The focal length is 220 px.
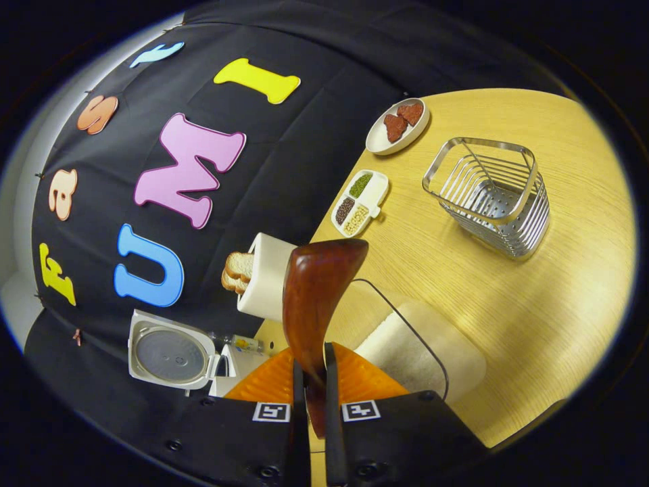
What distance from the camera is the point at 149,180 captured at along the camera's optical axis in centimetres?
50.5

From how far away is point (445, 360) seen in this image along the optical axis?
0.531ft

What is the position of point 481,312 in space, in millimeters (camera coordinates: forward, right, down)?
(167, 161, 78)

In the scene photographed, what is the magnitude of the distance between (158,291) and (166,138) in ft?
2.011

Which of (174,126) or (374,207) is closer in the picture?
(374,207)

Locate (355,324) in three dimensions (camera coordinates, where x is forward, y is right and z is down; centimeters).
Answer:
(33.4, 5.2, 15.1)

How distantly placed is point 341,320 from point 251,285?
0.183m

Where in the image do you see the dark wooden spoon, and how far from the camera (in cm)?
(315, 297), 8.2 cm

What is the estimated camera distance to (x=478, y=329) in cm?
16.0

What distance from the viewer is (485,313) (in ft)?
0.531

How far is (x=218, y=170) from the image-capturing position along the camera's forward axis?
57.7cm

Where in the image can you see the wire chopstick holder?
(491, 196)

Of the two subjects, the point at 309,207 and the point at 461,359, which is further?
the point at 309,207

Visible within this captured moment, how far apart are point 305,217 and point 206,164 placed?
1.255 feet

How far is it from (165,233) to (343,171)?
25.65 inches

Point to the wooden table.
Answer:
(555,291)

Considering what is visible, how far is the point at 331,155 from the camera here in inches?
26.11

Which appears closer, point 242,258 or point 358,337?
point 358,337

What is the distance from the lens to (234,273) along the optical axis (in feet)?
1.351

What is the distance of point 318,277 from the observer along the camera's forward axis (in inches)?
3.09
